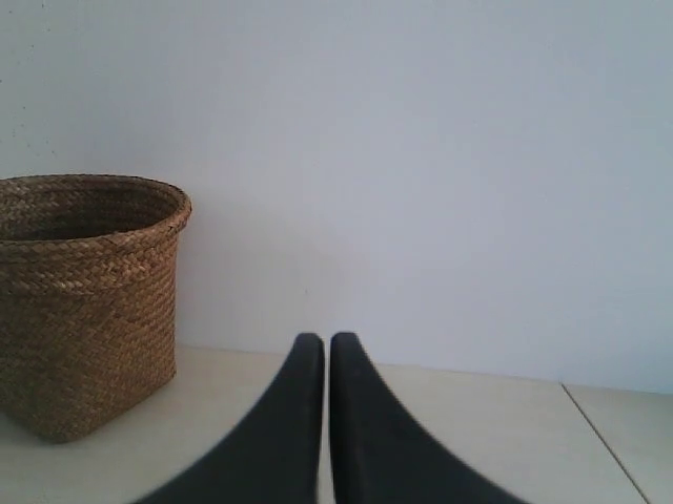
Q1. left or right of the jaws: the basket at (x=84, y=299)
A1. Left.

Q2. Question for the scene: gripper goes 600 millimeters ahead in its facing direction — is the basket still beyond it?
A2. Nope.

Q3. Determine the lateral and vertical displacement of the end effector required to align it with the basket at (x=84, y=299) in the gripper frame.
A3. 231 millimeters to the left / 161 millimeters down.

